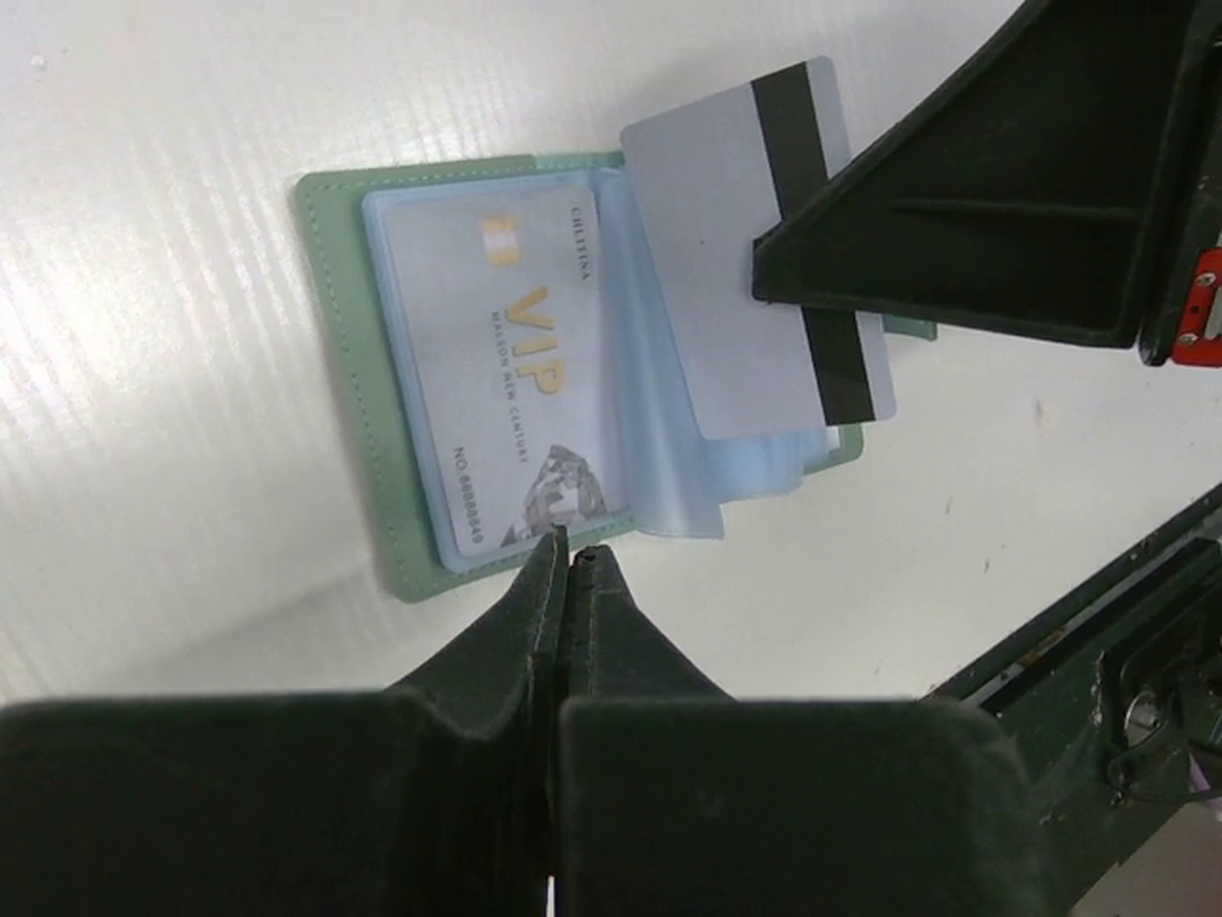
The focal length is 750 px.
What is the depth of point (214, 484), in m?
0.17
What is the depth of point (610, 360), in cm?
20.2
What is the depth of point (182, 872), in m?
0.03
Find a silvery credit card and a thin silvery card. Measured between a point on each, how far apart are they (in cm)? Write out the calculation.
Silvery credit card: pixel (489, 268), depth ≈ 19.0 cm
Thin silvery card: pixel (722, 163), depth ≈ 17.7 cm
Offset in the image plane ≈ 6.2 cm
Depth offset = 19.0 − 17.7 = 1.3 cm
Total distance = √(offset in the image plane² + depth offset²) = √(6.2² + 1.3²) = 6.3 cm
